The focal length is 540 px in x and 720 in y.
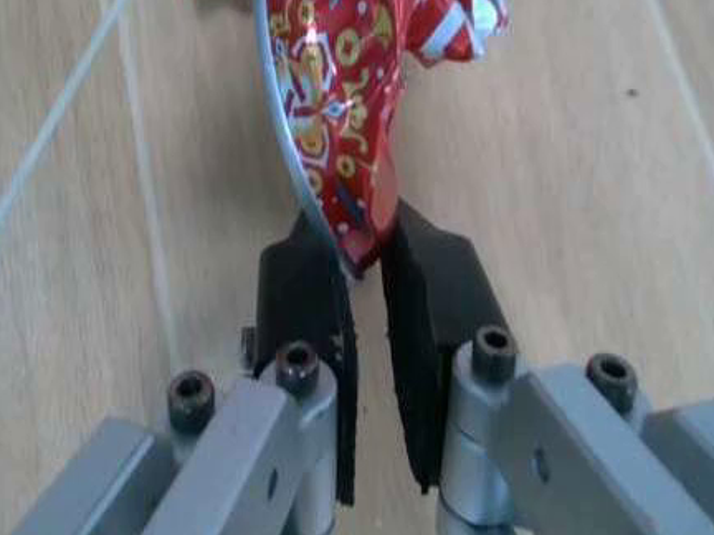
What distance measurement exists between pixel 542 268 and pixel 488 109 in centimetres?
3.8

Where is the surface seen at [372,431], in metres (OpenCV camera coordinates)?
(0.004, 0.032, 0.144)

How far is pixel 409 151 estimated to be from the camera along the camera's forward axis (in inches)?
6.10

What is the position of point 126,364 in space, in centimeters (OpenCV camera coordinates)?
(-6.2, 2.0, 13.7)

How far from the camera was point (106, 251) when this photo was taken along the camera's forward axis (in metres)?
0.141

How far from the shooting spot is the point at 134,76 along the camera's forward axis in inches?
5.85

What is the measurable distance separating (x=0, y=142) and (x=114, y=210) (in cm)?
3.8

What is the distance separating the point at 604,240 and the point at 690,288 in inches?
0.99

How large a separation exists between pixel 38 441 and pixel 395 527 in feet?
0.310

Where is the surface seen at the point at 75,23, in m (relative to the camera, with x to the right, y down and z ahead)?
(-0.086, -0.055, 0.149)

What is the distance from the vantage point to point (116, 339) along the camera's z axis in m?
0.138

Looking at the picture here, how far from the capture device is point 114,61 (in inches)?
5.85

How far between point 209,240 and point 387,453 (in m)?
0.065

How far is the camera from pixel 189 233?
0.144m

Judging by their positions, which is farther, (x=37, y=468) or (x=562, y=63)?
(x=562, y=63)

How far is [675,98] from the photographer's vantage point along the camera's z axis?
0.166 m

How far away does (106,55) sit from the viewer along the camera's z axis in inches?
5.85

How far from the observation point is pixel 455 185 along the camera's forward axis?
15.4cm

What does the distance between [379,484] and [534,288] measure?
0.192 ft

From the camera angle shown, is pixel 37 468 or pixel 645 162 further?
pixel 645 162
